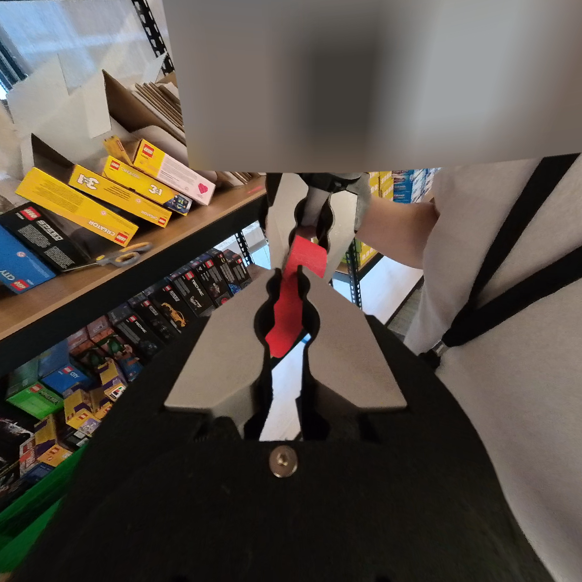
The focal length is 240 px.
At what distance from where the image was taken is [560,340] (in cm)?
15.2

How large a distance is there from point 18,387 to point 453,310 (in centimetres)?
105.1

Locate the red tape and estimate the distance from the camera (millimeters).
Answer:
(286,318), 156 millimeters

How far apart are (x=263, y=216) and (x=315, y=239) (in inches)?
15.16

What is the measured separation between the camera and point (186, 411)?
6.4 centimetres

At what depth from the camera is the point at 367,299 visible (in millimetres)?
1769

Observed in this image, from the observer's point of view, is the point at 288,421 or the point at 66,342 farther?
the point at 288,421

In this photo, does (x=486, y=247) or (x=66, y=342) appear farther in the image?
(x=66, y=342)

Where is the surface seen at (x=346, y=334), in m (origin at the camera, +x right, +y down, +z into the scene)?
(0.019, 0.015, 0.086)

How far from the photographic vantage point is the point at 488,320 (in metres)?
0.186

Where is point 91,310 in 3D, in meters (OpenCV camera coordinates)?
(-0.378, 0.037, 0.463)

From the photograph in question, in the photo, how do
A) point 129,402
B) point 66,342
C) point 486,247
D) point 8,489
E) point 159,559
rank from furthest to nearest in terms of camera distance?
point 66,342, point 8,489, point 486,247, point 129,402, point 159,559

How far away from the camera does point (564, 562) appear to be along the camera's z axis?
0.161 m

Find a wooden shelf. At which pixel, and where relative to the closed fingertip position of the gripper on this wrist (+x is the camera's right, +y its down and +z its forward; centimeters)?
(94,283), offset (-36.7, 0.0, 30.4)

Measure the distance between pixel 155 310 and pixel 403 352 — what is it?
1015 millimetres

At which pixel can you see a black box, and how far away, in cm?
[44, 236], 49.4 cm

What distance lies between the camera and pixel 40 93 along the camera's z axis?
589 mm

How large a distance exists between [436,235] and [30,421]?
3.648 ft

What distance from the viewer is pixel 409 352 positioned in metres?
0.079

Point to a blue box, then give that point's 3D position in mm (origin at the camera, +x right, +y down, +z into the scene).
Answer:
(15,267), at (-558, -47, 495)

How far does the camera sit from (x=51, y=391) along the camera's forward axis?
71.6 centimetres
